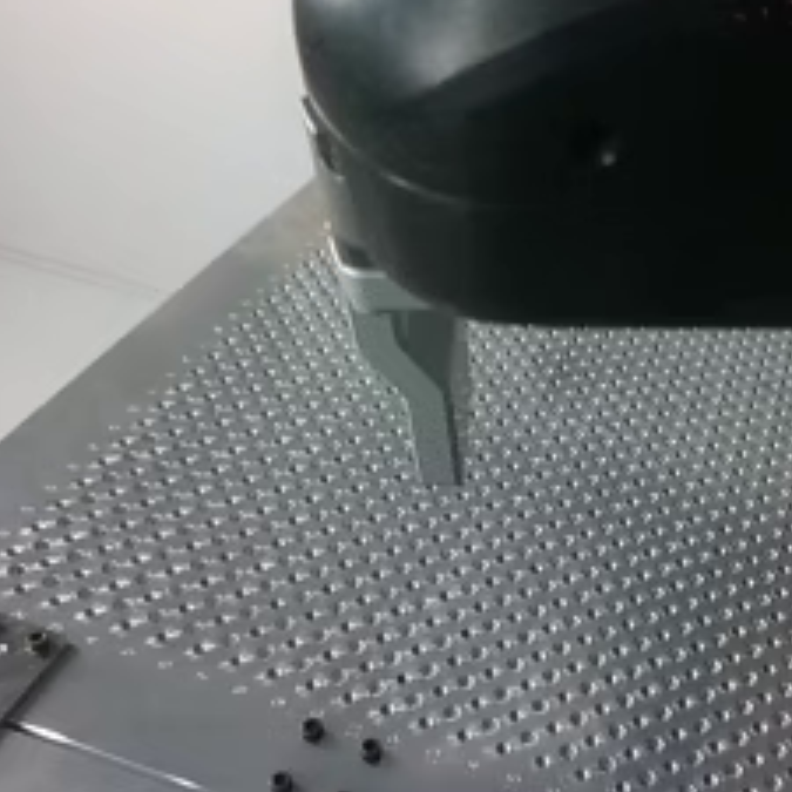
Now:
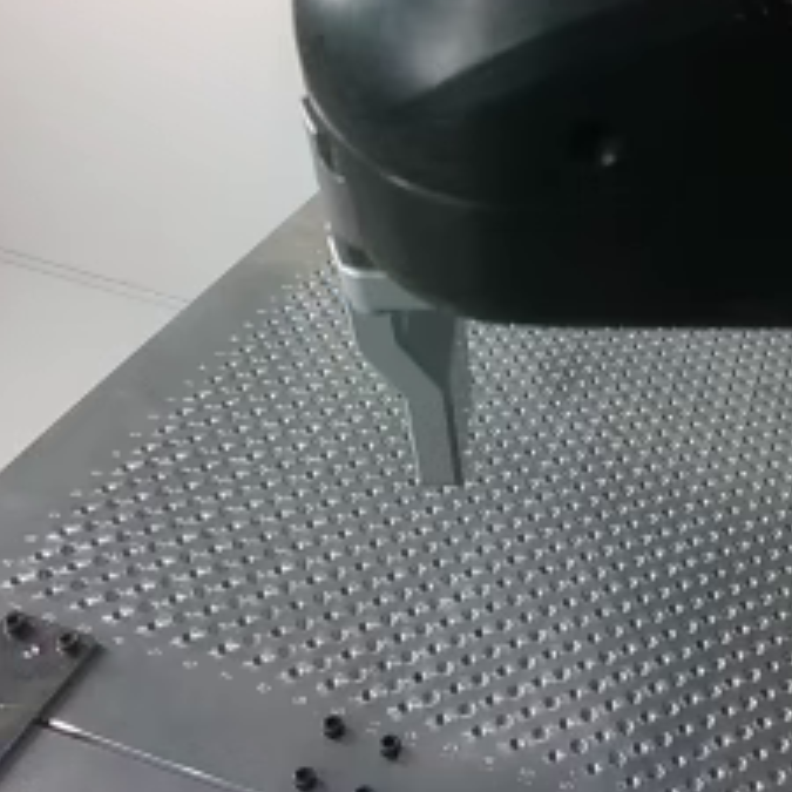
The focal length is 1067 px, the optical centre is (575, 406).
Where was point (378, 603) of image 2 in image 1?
[361, 603]
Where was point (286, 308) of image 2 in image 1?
[273, 299]
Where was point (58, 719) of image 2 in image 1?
[25, 721]
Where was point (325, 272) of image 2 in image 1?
[315, 264]
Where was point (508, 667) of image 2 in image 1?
[495, 669]
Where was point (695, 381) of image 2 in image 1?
[692, 377]
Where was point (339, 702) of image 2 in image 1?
[319, 704]
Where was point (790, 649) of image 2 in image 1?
[788, 652]
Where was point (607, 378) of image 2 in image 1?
[602, 373]
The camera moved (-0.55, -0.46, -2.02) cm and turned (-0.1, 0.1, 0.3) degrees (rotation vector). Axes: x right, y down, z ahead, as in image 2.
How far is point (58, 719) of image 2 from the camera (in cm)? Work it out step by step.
In image 1: (25, 721)
Lens distortion: small
With the camera's turn undone = (25, 721) rotated by (0.1, -0.1, -0.3) degrees = (25, 722)
Parallax in x = 25 - 58 = -33 px
Pixels from centre = 25 - 575 = -550 px
Depth = (focal length * move right - pixels from centre * move ahead) / parallax = (1067 * (-0.55) - (-550) * (-2.02)) / (-33) = (-586.85 - 1111) / (-33) = -1697.85 / (-33) = 51.4 cm
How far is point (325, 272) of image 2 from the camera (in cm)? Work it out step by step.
In image 1: (315, 264)
Lens distortion: small
With the camera's turn undone = (315, 264) rotated by (0.1, -0.1, -0.3) degrees = (312, 263)
Parallax in x = 312 - 325 = -13 px
Pixels from centre = 312 - 575 = -263 px
Depth = (focal length * move right - pixels from centre * move ahead) / parallax = (1067 * (-0.55) - (-263) * (-2.02)) / (-13) = (-586.85 - 531.26) / (-13) = -1118.11 / (-13) = 86.0 cm
